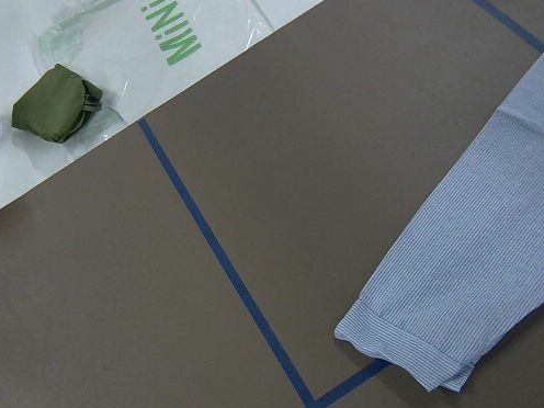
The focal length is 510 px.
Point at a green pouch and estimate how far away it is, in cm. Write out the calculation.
Position in the image: (60, 102)
Edges: (30, 132), (84, 80)
Apparent span = sqrt((84 - 30)^2 + (132 - 80)^2) = 75 px
Actual span ≈ 10.9 cm
Depth = focal length * actual span / apparent span = 510 * 10.9 / 75 = 74.1 cm
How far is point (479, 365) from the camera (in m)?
0.42
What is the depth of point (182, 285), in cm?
51.7
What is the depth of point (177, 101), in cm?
61.8
